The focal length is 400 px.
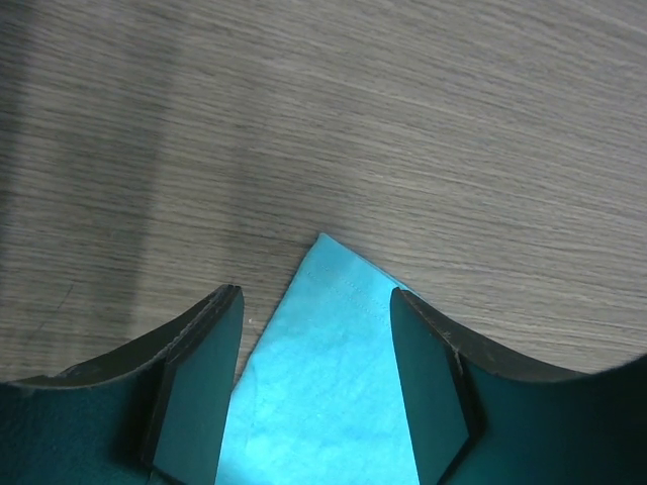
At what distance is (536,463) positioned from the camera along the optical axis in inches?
2.17

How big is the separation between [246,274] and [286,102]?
0.075 metres

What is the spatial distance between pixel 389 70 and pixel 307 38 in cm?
3.8

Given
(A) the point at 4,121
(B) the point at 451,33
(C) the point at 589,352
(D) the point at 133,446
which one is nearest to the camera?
(D) the point at 133,446

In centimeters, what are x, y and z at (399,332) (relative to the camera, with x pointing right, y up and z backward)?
(2.5, -2.9, -13.0)

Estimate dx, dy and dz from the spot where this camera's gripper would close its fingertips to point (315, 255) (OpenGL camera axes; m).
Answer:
(0.000, 0.014, -0.028)

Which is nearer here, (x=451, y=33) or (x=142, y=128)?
(x=142, y=128)

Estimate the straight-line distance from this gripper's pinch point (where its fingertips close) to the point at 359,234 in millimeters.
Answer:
44

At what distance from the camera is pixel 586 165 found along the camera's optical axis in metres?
0.205

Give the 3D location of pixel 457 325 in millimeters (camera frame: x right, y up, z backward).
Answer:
(34, -21, -100)

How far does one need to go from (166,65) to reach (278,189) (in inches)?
2.54

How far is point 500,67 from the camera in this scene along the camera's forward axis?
7.31 inches

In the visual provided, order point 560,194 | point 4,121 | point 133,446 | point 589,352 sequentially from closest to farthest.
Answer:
point 133,446 < point 4,121 < point 560,194 < point 589,352

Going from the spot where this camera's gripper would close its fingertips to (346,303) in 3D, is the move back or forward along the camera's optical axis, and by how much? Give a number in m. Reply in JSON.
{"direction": "forward", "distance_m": 0.035}

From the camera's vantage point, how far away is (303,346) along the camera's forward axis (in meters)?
0.183

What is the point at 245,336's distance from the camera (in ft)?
0.578

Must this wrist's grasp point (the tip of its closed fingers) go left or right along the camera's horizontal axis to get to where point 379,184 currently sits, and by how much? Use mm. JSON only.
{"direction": "right", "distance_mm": 28}

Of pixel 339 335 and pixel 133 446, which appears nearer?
pixel 133 446

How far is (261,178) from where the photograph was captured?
16.8 cm

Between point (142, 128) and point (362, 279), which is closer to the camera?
point (142, 128)

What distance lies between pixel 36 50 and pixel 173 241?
84mm

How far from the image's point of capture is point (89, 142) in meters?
0.151

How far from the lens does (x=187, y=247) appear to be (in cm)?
16.5

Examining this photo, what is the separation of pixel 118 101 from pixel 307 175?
0.079m

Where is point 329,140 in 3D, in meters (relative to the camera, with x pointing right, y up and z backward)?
(0.002, 0.045, -0.172)

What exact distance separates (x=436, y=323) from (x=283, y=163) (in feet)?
0.324

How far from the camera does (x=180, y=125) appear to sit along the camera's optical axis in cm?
15.7
